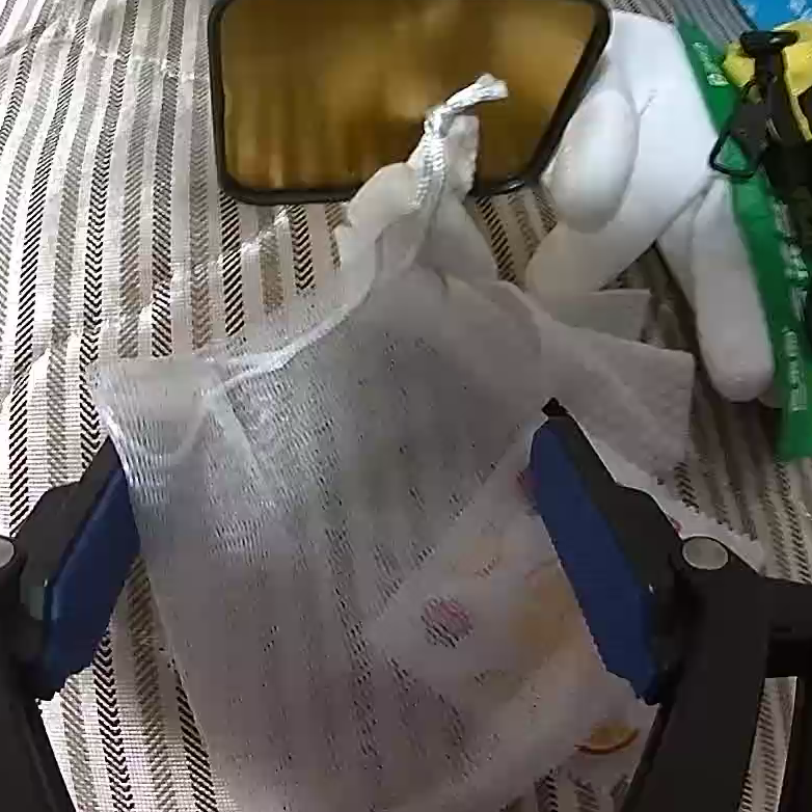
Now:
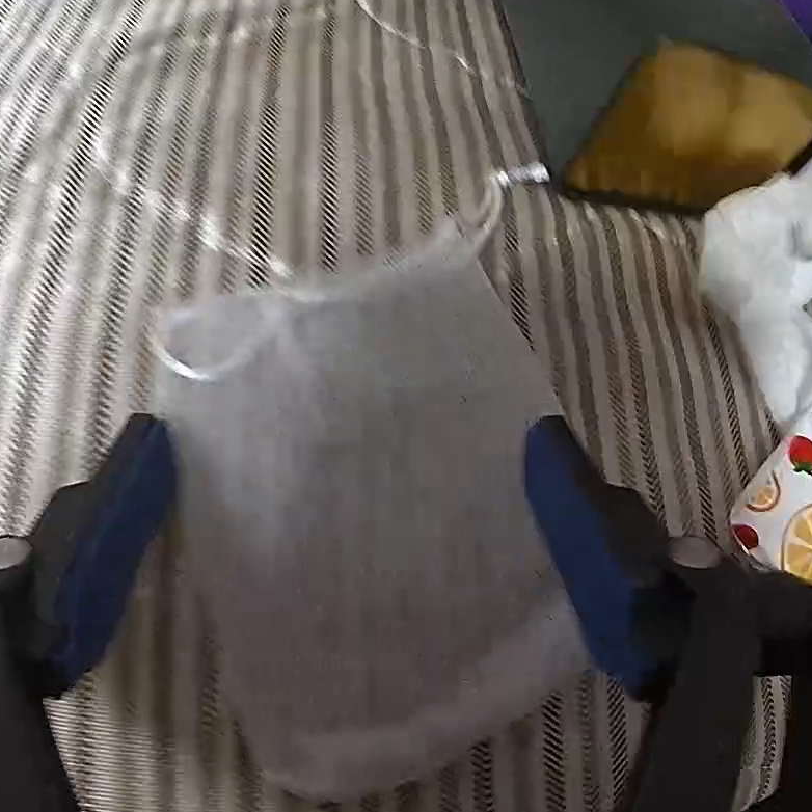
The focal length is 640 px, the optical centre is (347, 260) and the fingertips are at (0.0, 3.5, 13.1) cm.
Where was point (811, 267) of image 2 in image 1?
[590, 235]
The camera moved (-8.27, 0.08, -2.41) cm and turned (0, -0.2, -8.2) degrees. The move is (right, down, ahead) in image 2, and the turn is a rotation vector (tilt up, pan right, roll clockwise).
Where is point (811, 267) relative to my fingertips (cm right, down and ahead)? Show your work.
In image 1: (590, 235)
Lens distortion: too large to triangulate
Depth by eye: about 15.4 cm
Right of the camera: about 13.8 cm
Down from the camera: about 0.2 cm
Offset = (right, down, depth) - fingertips = (13.8, 0.2, 15.4) - (0.0, 3.5, 13.1) = (13.8, -3.3, 2.3) cm
Would the fingertips close on that exact spot? no
